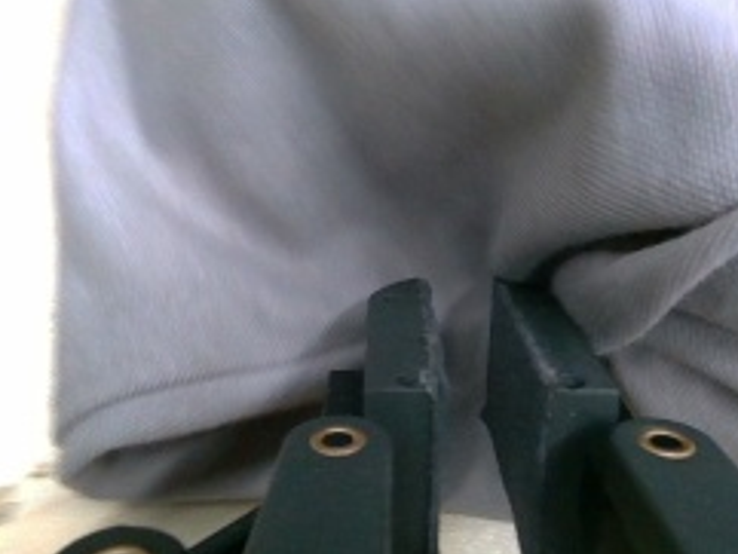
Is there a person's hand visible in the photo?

No, there's no hand visible.

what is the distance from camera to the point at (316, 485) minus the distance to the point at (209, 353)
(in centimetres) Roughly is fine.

-3 cm

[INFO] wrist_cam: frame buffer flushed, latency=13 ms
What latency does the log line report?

The log line reports a latency of 13 ms.

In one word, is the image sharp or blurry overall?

Blurry

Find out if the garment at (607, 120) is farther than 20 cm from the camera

No

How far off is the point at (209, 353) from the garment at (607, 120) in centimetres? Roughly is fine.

6 cm

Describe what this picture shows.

A dark two-fingered gripper is positioned at a piece of folded grey fabric resting on a pale surface.

